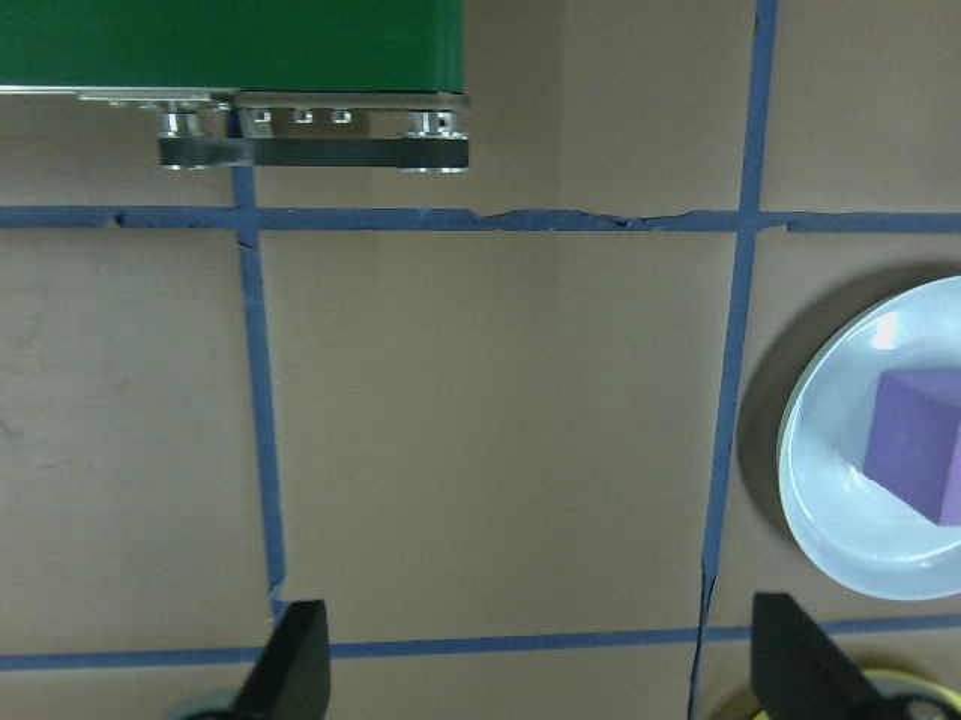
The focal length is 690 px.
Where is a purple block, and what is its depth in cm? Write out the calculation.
Position in the image: (912, 458)
Edges: (912, 371), (912, 506)
Apparent size = 506 − 371 = 135 px
Actual size ≈ 6.9 cm
Depth = focal length × actual size ÷ apparent size = 690 × 6.9 ÷ 135 = 35.3 cm
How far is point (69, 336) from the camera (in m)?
0.332
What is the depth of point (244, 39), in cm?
23.9
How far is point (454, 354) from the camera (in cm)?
34.8
